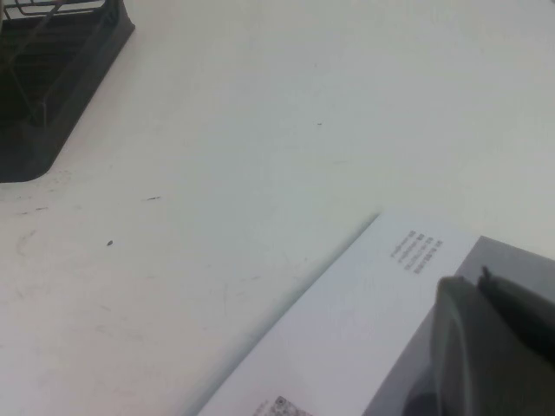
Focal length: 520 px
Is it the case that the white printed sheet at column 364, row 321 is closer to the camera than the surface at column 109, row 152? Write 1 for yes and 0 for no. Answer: 1
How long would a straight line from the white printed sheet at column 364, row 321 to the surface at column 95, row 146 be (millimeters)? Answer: 278 millimeters
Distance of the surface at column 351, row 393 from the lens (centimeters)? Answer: 23.3 centimeters
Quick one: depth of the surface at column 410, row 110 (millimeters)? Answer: 416 millimeters
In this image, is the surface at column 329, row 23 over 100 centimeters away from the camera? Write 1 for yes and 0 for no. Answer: 0
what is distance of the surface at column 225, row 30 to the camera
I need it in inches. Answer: 23.0 inches
